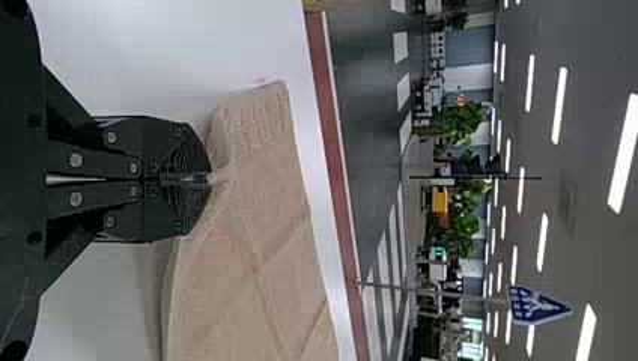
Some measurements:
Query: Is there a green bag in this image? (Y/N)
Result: N
Query: Give a pixel on the towel, and its distance along the optical axis in m. If something is missing from the image, reply "missing".
Result: <256, 226>, 0.41 meters
Query: I want to know how far pixel <401, 176> is from the camera.
Result: Maybe 6.74 meters.
